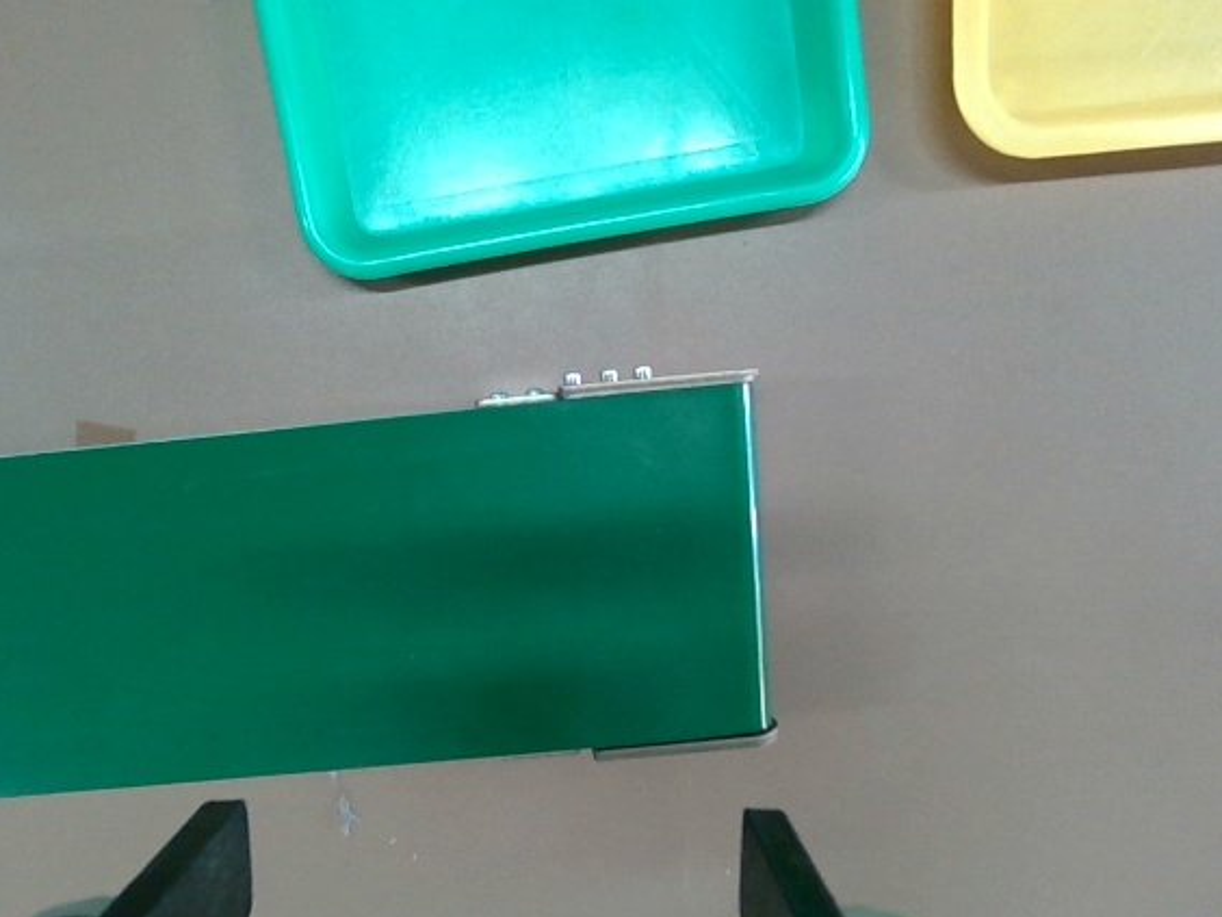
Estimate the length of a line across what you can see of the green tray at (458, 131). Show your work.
Real size ≈ 25.3 cm
Opposite edges: (284, 138), (865, 138)
Apparent size = 865 - 284 = 581 px
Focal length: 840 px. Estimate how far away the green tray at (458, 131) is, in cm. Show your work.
Depth = focal length * real size / apparent size = 840 * 25.3 / 581 = 36.6 cm
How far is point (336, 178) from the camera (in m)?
0.380
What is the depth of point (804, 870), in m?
0.125
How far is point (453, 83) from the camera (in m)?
0.380
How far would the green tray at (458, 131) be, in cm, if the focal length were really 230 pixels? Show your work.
Depth = focal length * real size / apparent size = 230 * 25.3 / 581 = 10.0 cm
